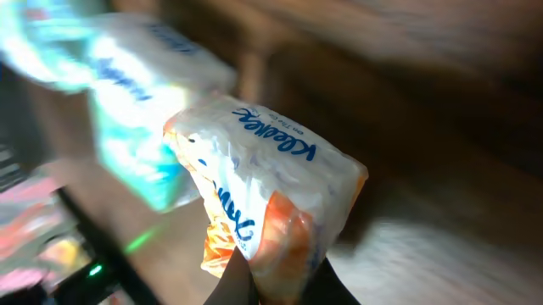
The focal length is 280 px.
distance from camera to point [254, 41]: 9.1cm.
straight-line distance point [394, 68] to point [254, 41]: 4.6cm.
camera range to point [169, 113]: 8.8cm.
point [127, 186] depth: 25.2cm.
